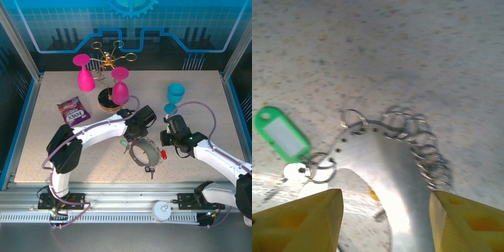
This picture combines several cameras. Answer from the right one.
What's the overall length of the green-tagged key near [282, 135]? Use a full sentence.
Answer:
The real-world length of the green-tagged key near [282, 135] comes to approximately 2.0 in.
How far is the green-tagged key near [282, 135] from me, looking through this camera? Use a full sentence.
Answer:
The estimated depth of the green-tagged key near [282, 135] from the camera is 6.1 in.
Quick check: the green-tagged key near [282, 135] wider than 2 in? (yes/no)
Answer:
no
